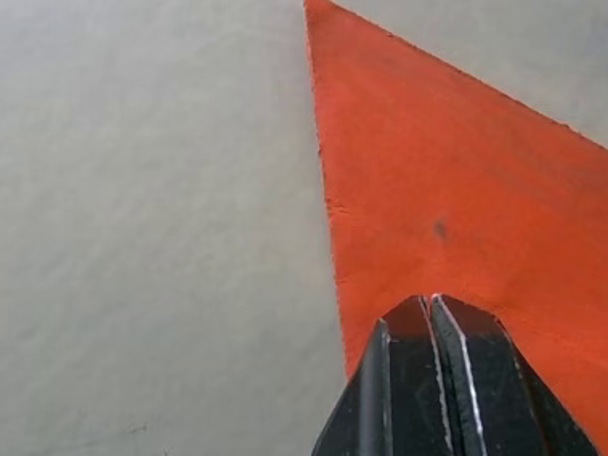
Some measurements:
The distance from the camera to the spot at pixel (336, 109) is 4.9 in.
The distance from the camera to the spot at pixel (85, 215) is 4.8 in.
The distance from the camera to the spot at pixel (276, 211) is 4.6 in.
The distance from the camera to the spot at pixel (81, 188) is 4.9 in.
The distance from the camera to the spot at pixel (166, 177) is 4.8 in.
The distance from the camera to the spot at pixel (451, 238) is 4.1 in.
